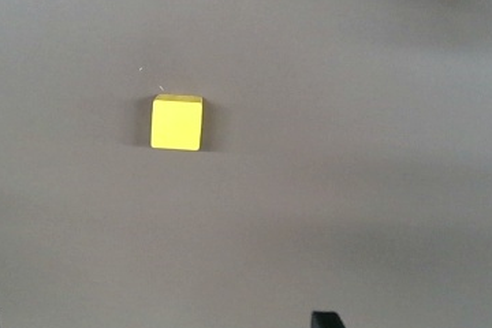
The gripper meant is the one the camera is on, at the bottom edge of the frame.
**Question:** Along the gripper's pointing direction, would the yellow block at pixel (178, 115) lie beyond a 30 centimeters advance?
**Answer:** Yes

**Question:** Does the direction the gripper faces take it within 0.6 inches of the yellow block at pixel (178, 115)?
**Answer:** No

